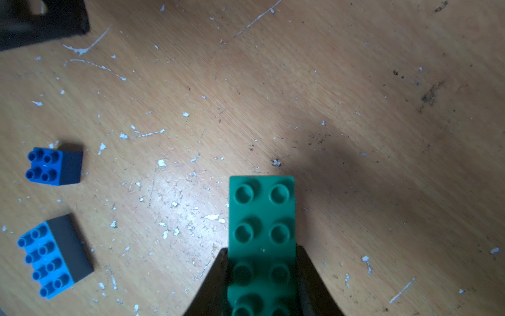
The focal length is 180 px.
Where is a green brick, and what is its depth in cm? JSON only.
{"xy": [262, 249], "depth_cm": 7.9}
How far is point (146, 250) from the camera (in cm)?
18.1
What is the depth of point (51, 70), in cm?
19.2
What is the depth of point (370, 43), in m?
0.166
